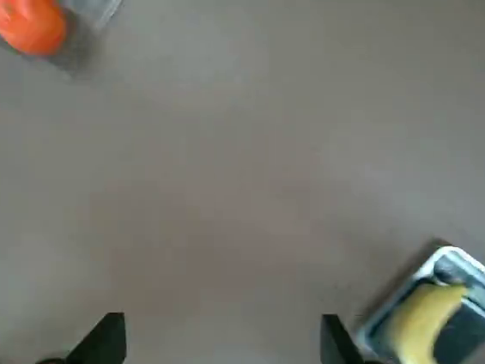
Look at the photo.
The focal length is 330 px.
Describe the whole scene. A robot gripper's two dark fingers show at the bottom edge, above a plain grayish-brown surface. A yellow, banana-like object sits in a metallic-looking tray at the lower right. A shiny orange-red round object is partly visible in the upper left corner, next to something clear or pale.
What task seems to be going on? Picking up or sorting food items
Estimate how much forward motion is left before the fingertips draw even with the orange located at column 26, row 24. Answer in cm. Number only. 24.4
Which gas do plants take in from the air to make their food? Plants take in carbon dioxide.
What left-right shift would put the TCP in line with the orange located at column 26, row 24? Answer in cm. 24.0 to the left
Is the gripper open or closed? The gripper is open, with its two dark fingers spread apart.
